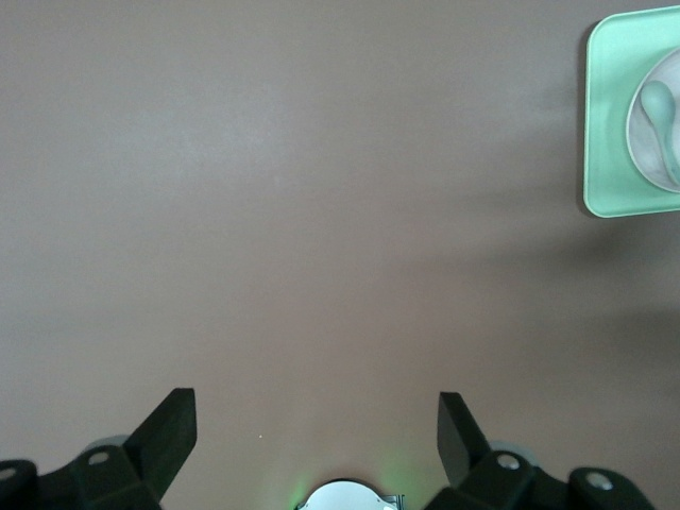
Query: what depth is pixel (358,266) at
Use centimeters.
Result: 62.6 cm
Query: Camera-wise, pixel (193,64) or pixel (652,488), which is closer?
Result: pixel (193,64)
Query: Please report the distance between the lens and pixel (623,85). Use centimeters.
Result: 55.1 cm
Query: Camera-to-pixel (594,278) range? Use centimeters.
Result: 61.8 cm
